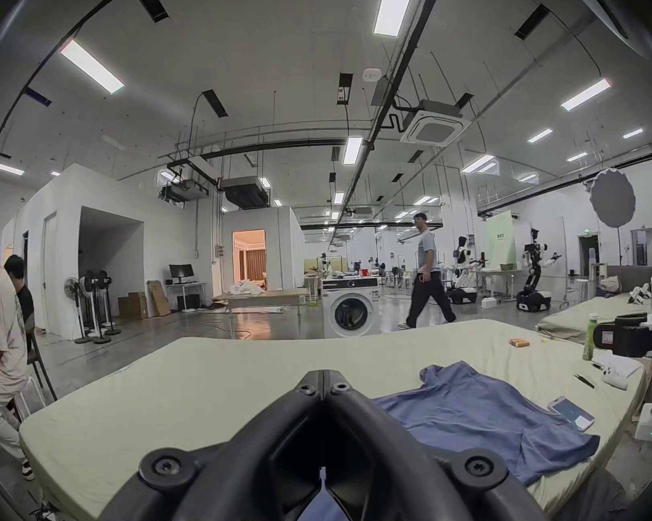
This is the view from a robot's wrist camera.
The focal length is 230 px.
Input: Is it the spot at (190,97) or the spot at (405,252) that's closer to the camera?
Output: The spot at (190,97).
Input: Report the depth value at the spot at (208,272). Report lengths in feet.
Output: About 20.8 feet.
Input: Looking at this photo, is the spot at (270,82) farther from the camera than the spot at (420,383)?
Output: Yes.
